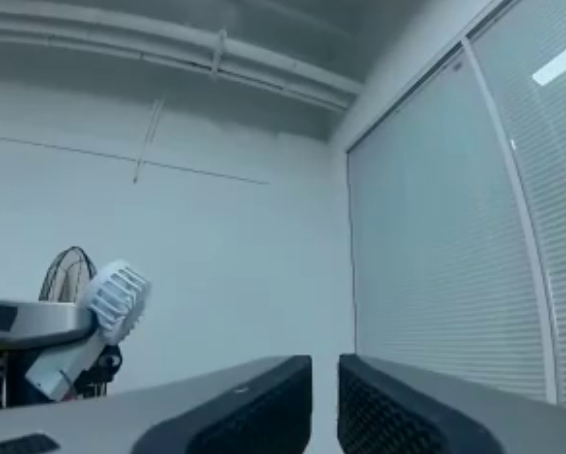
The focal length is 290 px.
How much distance lies between the spot at pixel (444,92) and the fan near (117,297), point to point in feet?
4.9 ft
How much distance lies between the spot at pixel (332,32) and the spot at pixel (95,222), point to point in feet?
7.1 ft
How much distance lies between the spot at pixel (283,253) and the spot at pixel (221,20), point to point in feet?
6.8 ft
How much distance lies between the spot at pixel (313,315) and the spot at pixel (70,99), point to point in feet?
7.8 ft
What's the camera's distance to the fan near (117,297) in feet?
0.8 ft
